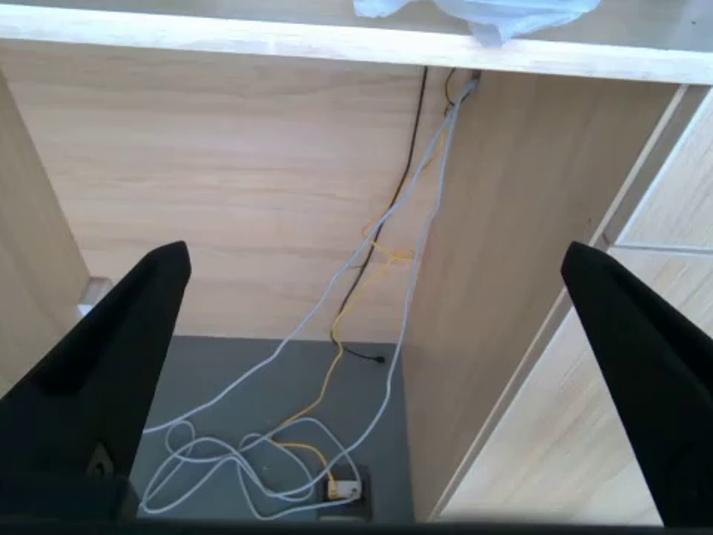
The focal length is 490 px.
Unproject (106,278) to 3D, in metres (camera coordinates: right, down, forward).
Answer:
(-0.557, 0.027, 1.107)

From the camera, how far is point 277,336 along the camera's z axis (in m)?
1.24

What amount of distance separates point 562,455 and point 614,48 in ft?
1.72

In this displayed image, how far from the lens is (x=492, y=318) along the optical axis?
62.7cm

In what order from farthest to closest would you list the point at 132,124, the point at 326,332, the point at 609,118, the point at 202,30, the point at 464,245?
the point at 326,332, the point at 132,124, the point at 464,245, the point at 609,118, the point at 202,30

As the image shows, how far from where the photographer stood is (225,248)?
1038 mm

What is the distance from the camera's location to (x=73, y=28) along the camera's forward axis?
263 millimetres

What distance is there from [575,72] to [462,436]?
562 mm

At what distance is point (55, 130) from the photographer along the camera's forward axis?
85.2 centimetres

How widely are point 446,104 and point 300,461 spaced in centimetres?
75.5

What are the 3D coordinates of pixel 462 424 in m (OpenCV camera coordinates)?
(0.153, 0.228, 0.723)

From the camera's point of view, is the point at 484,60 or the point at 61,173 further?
the point at 61,173

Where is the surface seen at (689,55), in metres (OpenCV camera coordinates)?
(0.175, -0.111, 0.273)

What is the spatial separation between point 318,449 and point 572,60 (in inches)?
37.74

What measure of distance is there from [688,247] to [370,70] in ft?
1.78

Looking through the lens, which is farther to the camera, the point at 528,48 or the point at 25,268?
the point at 25,268

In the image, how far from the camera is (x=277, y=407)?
112.2 centimetres

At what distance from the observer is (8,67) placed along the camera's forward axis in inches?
30.63

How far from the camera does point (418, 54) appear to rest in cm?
27.6

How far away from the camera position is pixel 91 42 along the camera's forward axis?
271mm

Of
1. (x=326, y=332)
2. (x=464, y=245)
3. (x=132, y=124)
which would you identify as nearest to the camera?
(x=464, y=245)

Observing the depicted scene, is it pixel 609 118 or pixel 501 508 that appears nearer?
pixel 609 118

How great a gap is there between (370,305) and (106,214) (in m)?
0.58
